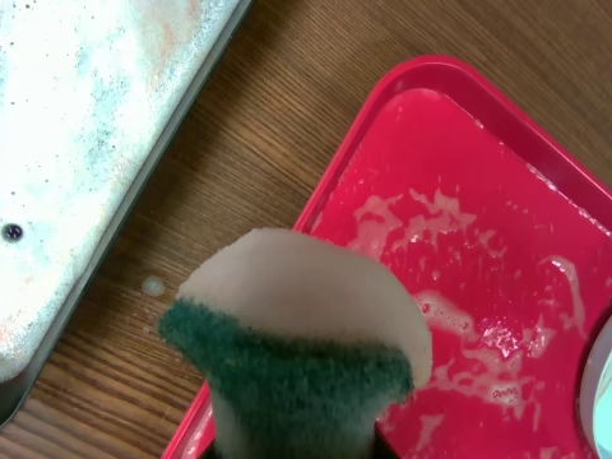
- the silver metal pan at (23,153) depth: 180 millimeters
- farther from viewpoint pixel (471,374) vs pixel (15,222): pixel (471,374)
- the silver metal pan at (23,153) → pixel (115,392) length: 122 millimeters
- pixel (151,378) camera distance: 211 millimeters
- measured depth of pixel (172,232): 206 millimeters
